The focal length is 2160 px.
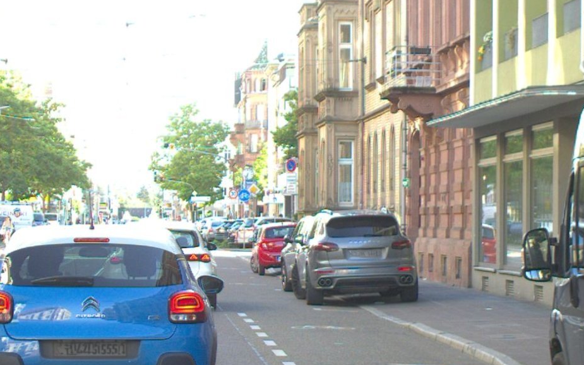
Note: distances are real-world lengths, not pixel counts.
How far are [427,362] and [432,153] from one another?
32666 mm

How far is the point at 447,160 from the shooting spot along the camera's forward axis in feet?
174

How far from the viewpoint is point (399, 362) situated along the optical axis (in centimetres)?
2340

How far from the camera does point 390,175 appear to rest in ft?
220

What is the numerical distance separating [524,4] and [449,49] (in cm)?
829

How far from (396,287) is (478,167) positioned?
906 cm

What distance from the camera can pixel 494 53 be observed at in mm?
44203

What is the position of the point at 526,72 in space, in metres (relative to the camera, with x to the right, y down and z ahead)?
(4.30, -2.00, 40.25)

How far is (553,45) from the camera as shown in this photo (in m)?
38.2

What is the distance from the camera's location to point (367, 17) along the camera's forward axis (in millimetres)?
69021

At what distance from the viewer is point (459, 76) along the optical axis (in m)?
49.6

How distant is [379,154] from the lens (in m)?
68.3

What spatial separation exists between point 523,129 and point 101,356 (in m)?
28.0

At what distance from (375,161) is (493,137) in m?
24.4

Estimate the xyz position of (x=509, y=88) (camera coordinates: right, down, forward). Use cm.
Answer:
(420, -181, 4231)

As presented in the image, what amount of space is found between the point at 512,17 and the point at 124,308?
2826 cm

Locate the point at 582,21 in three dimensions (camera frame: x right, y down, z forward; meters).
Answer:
(4.68, -2.58, 35.39)

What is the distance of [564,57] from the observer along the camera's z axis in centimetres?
3631
